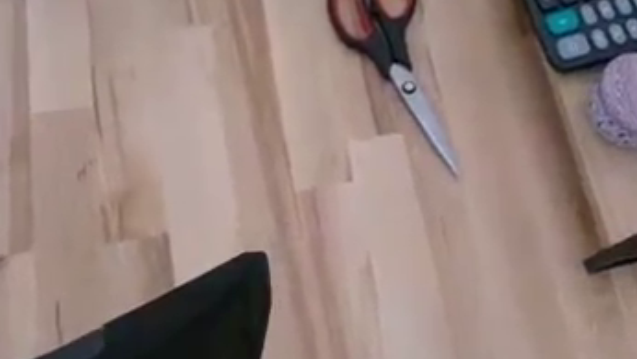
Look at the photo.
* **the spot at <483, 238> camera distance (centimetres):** 43
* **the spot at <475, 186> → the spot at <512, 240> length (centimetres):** 5
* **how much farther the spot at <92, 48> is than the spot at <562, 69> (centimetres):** 7
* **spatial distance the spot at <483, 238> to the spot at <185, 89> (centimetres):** 25
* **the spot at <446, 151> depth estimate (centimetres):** 45
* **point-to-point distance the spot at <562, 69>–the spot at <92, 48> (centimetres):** 35
